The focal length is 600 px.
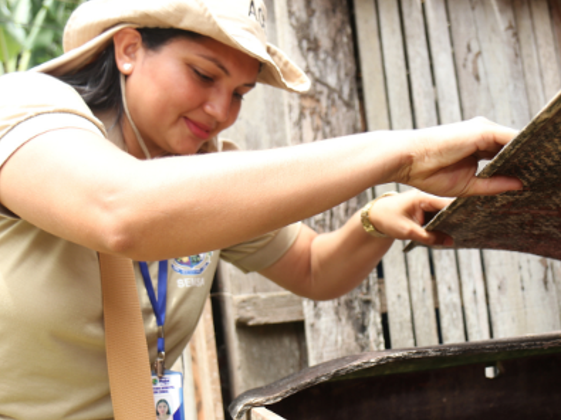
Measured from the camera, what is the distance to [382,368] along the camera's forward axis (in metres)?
1.31

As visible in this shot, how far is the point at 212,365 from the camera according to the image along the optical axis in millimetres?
2797

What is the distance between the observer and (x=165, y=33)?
4.73 feet

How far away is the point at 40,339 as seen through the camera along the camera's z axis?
1285mm

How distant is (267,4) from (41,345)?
2.21 meters

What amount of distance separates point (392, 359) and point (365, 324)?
144 centimetres

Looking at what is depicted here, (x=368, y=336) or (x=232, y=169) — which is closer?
(x=232, y=169)

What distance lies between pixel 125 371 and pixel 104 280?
0.65 ft

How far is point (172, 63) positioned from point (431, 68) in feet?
6.15

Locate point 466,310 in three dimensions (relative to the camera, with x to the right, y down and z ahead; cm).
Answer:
(90, 49, 287)

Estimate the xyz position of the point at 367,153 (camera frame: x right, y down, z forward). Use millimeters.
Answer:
(150, -97, 1034)

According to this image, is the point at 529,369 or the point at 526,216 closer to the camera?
the point at 526,216

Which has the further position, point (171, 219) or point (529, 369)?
point (529, 369)

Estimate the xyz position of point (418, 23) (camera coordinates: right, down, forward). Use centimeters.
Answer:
(68, -93, 296)

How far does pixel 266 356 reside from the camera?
2800mm

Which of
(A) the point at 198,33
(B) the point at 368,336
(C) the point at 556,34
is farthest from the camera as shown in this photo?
(C) the point at 556,34

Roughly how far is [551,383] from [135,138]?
1291 millimetres

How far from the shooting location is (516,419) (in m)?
1.59

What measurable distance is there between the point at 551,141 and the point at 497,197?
0.23 metres

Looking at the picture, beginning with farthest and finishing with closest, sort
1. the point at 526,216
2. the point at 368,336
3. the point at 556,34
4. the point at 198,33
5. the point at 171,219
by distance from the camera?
the point at 556,34 > the point at 368,336 > the point at 198,33 > the point at 526,216 > the point at 171,219

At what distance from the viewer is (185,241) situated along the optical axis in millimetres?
986

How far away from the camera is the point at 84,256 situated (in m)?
1.35

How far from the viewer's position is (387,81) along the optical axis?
288cm
